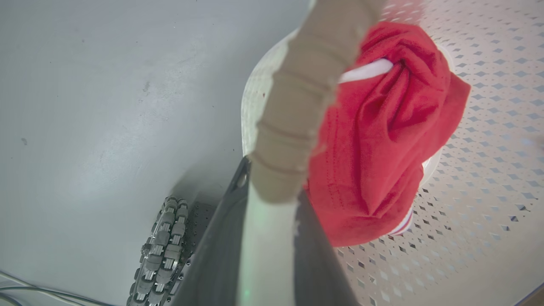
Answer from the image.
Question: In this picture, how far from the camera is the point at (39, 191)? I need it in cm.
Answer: About 36.5 cm.

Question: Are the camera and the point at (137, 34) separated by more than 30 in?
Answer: No.

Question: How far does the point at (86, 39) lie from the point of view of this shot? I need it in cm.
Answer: About 30.5 cm.

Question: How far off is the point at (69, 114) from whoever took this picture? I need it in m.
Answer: About 0.335 m.

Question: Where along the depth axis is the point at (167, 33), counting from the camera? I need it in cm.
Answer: About 32.9 cm.

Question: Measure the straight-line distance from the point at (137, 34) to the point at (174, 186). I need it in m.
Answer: About 0.279 m.

